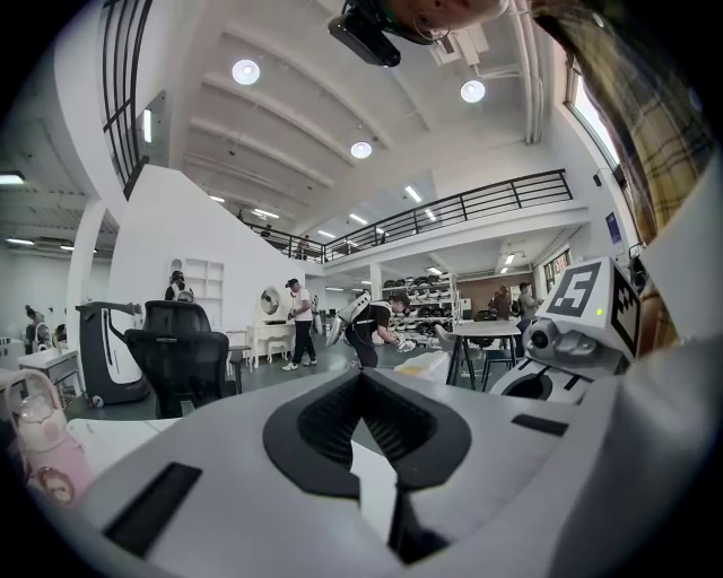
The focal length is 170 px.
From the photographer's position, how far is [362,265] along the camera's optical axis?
498.4 centimetres

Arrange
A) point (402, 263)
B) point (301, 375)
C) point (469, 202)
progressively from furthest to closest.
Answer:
point (402, 263) > point (469, 202) > point (301, 375)

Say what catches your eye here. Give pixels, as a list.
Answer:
- black office chair [182,356]

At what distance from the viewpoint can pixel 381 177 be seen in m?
4.747

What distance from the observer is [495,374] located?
2.081 metres

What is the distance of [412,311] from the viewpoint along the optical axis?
4.173 m

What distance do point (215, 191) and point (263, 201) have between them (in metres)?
1.936

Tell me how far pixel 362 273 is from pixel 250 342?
13.173ft

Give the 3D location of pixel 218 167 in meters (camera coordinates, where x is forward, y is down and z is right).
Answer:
(3.869, -3.874, -4.541)

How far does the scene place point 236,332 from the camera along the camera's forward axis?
8.462 feet

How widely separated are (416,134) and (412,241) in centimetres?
338.2

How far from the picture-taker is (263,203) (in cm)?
595.2

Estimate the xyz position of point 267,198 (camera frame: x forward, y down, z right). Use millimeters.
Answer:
(5862, -3567, -3675)

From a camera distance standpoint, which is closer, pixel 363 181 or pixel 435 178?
pixel 435 178

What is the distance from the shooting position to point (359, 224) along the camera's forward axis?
6.997m

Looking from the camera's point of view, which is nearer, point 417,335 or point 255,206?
point 417,335

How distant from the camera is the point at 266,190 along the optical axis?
5431mm

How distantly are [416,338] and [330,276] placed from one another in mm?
3474
